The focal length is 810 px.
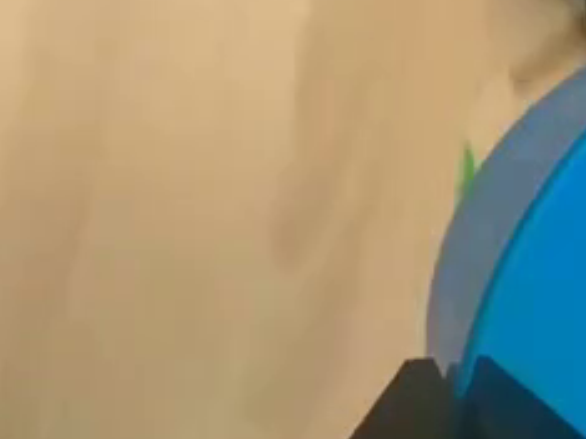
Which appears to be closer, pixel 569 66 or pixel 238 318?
pixel 238 318

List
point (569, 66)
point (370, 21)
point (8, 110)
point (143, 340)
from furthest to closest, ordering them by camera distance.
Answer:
point (569, 66) > point (370, 21) > point (143, 340) > point (8, 110)

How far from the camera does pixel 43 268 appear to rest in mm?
221

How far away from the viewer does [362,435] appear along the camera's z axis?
7.8 centimetres

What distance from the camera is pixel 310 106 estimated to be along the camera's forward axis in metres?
0.269

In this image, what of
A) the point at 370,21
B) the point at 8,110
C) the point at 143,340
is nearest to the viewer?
the point at 8,110

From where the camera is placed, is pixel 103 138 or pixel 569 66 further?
pixel 569 66

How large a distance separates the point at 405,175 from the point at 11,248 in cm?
14.0

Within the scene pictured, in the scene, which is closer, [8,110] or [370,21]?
[8,110]

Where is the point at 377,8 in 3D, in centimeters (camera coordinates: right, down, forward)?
(3.0, -7.3, 28.3)

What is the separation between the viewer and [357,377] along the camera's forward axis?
28.7 centimetres

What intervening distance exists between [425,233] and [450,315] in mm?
194

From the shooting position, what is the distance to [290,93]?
0.868 ft

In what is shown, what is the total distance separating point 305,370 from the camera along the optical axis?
274 millimetres

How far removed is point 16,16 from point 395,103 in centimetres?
13.1

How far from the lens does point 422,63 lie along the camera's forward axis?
0.296 m

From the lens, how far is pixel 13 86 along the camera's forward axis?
0.707 ft

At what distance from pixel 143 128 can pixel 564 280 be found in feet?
0.457

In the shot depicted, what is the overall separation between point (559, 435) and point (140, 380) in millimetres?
177

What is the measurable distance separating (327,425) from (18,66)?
153 mm

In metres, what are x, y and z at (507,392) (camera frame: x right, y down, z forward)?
(0.024, 0.020, 0.089)

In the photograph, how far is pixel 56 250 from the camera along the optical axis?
22.3cm

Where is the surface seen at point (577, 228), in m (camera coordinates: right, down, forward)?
(0.048, 0.002, 0.133)
